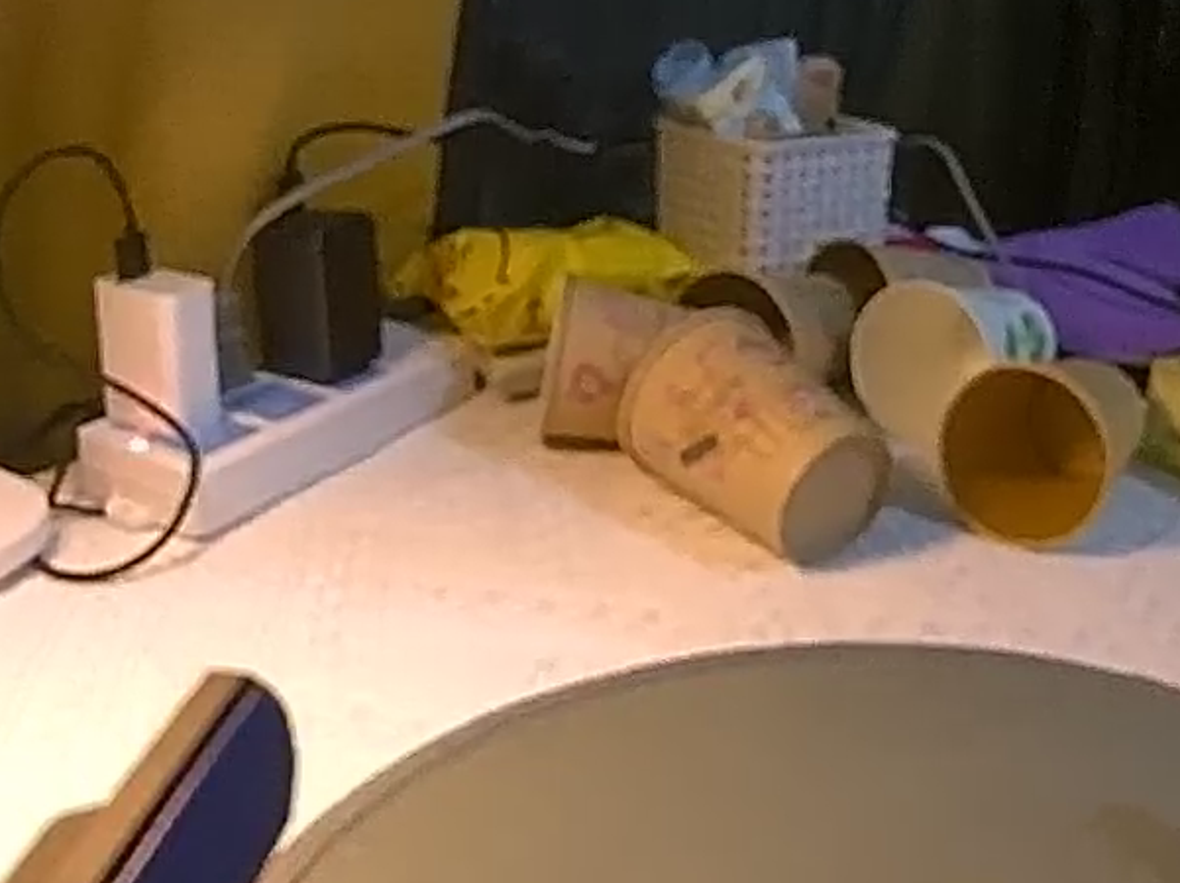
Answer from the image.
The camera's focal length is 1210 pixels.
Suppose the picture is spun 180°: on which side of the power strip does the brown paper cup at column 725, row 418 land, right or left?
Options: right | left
left

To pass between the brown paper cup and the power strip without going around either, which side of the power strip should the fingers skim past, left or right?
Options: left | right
right

